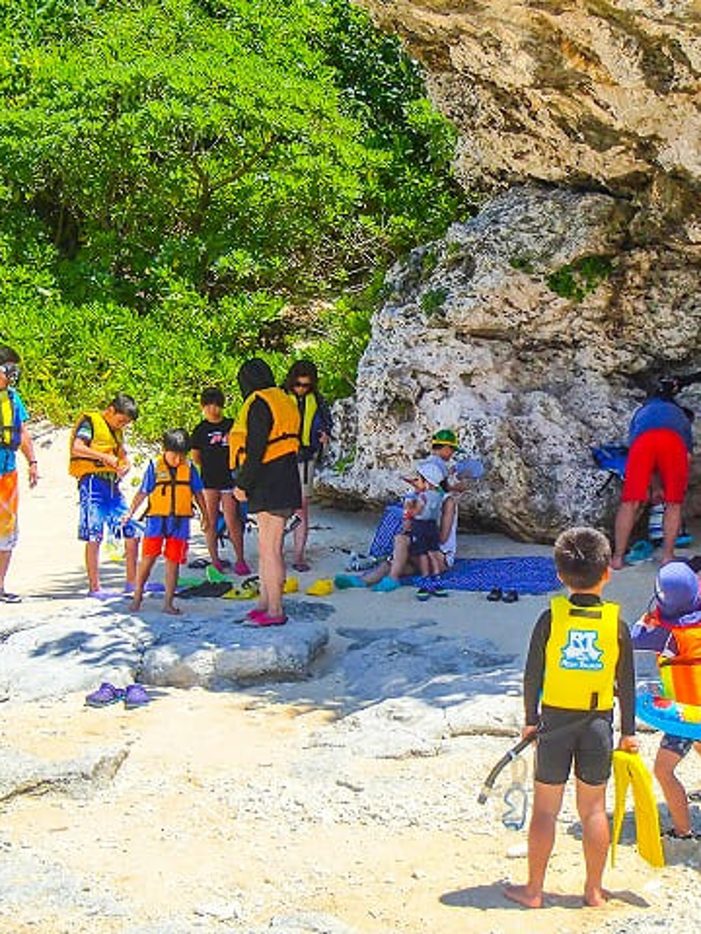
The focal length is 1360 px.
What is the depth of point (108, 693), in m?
6.64
